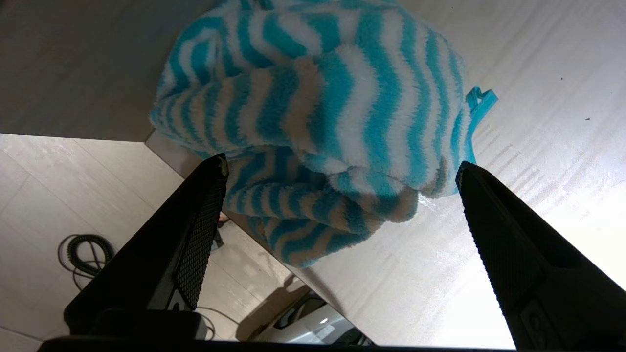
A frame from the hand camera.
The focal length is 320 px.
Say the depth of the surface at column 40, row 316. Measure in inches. 46 in
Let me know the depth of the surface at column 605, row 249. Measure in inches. 10 in
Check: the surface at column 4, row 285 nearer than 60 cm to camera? no
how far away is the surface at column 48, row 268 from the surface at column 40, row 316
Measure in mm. 204 mm
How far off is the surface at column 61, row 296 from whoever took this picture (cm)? 115 cm
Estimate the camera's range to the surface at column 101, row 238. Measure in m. 1.09 m
